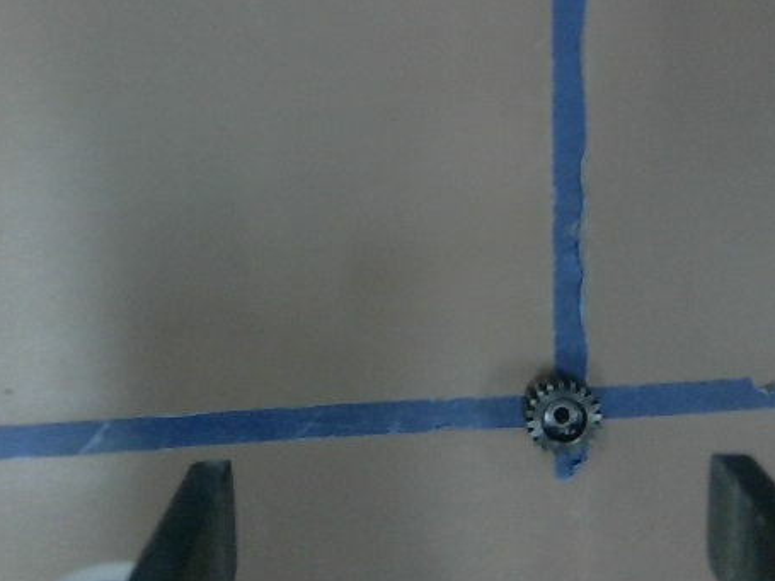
Give me the width of the small dark toothed bearing gear, please. Answer in a sentence. The width across the small dark toothed bearing gear works out to 0.8 inches.
Distance of the small dark toothed bearing gear from the lens? Answer in a sentence. By my estimate, the small dark toothed bearing gear is 8.6 inches from the camera.
